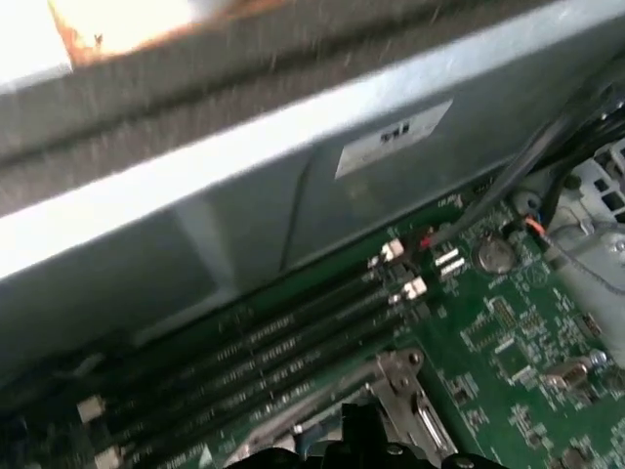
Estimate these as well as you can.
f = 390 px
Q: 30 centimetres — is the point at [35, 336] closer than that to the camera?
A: yep
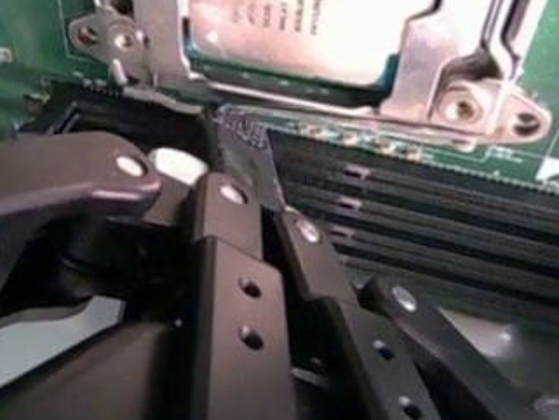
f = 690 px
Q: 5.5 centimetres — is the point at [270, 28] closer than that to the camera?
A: nope
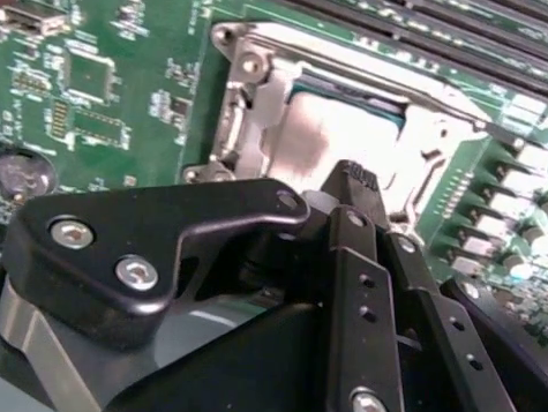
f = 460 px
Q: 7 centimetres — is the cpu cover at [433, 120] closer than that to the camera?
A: nope
